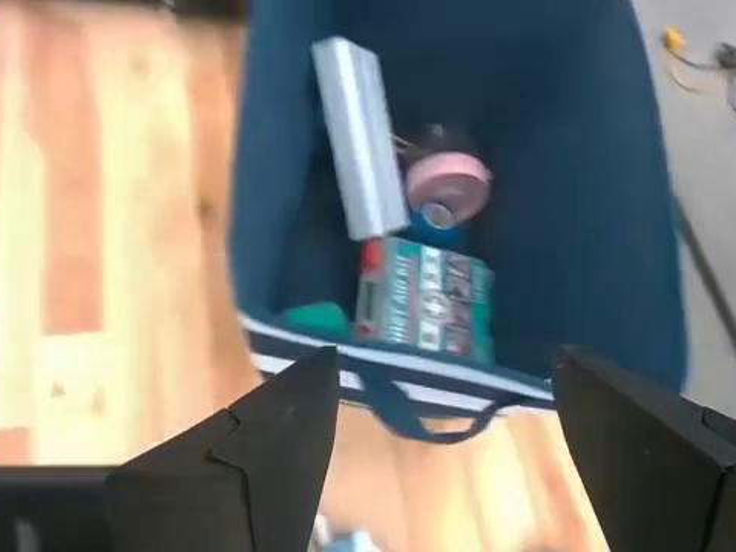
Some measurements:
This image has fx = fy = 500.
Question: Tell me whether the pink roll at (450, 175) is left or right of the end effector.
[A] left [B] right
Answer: B

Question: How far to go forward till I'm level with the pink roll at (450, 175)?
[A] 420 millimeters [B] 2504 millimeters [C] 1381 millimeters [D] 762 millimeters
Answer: A

